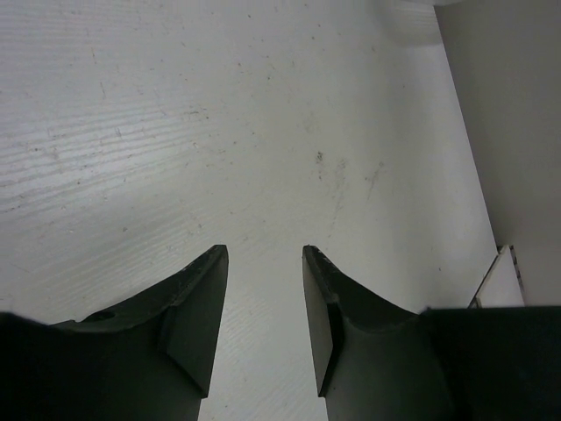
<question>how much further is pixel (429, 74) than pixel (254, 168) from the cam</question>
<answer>23.5 centimeters</answer>
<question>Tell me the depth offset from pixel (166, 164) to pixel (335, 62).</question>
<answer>12.5 centimeters</answer>
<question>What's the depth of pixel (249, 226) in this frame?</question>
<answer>23.2 centimeters</answer>
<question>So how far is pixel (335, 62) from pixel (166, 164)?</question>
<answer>20.8 centimeters</answer>
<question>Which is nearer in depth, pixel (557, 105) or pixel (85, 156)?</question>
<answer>pixel (85, 156)</answer>
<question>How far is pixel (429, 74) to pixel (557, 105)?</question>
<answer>20.4 centimeters</answer>
